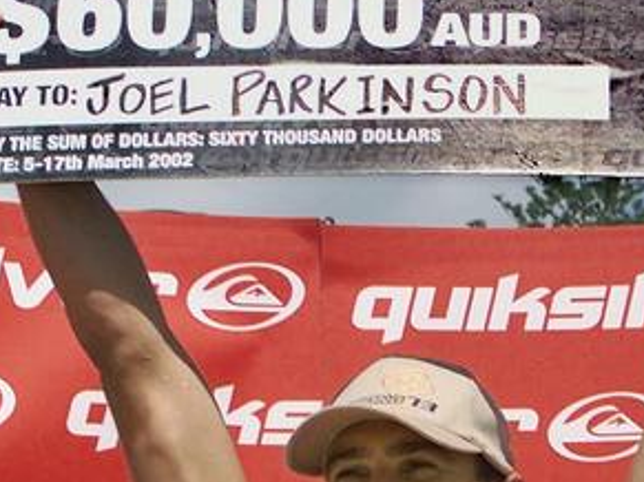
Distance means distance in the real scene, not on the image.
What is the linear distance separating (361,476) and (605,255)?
96.8 inches

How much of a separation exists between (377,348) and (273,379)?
296mm

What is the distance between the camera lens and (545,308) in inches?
206

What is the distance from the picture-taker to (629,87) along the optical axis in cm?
327

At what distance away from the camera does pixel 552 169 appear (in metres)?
3.25

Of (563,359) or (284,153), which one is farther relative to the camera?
(563,359)

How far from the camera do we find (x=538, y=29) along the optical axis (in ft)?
11.1

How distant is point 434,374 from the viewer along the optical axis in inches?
116

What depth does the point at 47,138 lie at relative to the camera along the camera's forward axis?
3.32 m

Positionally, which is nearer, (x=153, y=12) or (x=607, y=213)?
(x=153, y=12)

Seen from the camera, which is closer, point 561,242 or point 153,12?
point 153,12

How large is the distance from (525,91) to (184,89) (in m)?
0.59

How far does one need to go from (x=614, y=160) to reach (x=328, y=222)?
220cm

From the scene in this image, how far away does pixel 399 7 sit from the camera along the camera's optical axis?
3.41 m

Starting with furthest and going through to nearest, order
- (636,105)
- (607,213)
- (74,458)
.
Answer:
(607,213)
(74,458)
(636,105)

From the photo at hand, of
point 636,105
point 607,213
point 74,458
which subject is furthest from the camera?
point 607,213

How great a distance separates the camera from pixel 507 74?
3.34 m

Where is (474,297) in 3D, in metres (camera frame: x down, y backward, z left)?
(0.16, -5.28, -0.42)

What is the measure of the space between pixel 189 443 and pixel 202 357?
7.35 feet

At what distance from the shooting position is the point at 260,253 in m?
5.35

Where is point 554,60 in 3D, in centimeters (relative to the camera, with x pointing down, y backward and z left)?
(-31, -334, -41)

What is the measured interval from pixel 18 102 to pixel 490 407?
99cm

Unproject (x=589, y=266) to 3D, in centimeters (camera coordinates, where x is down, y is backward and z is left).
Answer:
(7, -528, -74)
